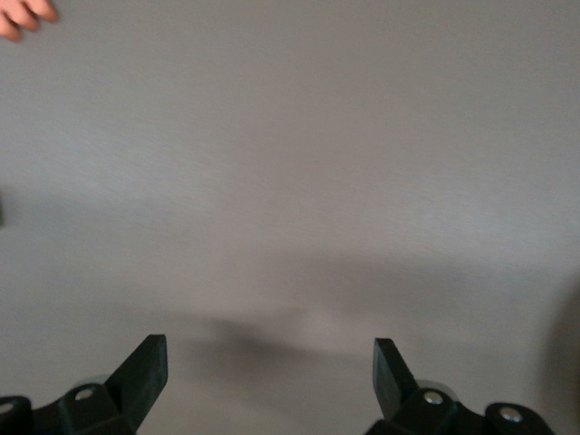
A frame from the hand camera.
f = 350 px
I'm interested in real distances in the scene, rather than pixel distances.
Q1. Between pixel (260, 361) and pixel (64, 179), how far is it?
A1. 5.9 in

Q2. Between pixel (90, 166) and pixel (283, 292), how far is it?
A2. 5.1 in

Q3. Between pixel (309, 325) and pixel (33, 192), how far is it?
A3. 6.8 in

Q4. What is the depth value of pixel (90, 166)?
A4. 7.8 in

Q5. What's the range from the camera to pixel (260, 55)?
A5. 7.9 in

